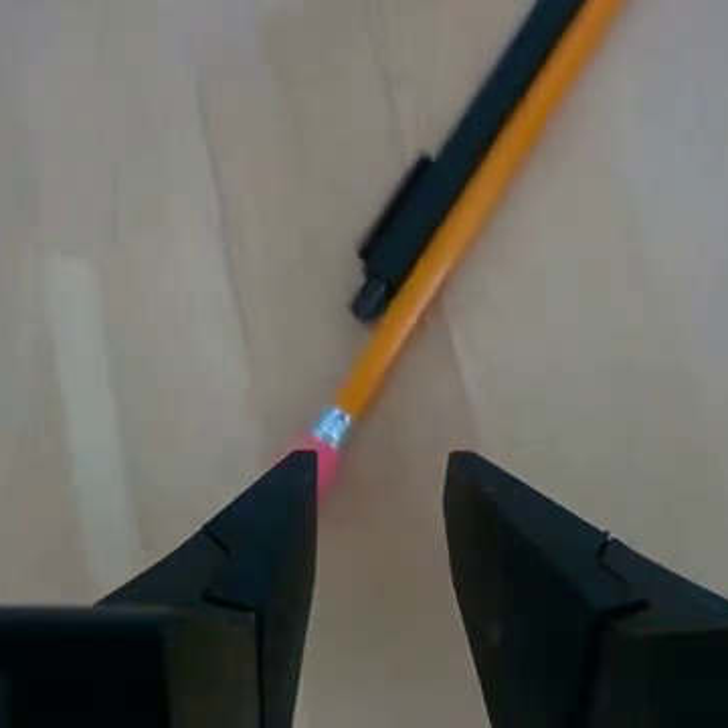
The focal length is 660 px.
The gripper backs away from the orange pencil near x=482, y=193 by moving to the left.
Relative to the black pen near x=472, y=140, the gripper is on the left.
